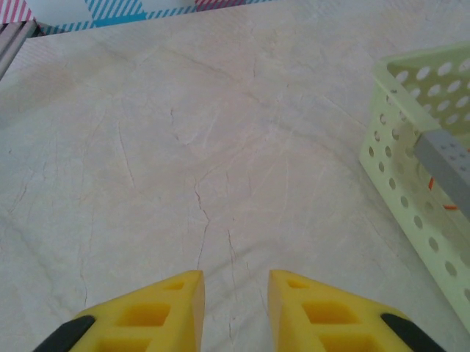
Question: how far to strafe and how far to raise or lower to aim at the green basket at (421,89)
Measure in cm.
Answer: right by 12.6 and up by 4.0

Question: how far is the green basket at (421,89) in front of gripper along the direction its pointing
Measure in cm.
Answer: 13.1

